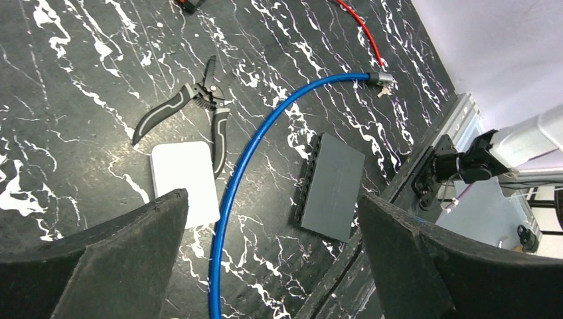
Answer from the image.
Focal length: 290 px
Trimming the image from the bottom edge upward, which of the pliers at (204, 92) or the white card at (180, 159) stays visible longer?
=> The pliers
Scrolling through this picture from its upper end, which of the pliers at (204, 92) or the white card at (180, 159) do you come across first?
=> The pliers
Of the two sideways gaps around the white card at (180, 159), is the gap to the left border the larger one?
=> No
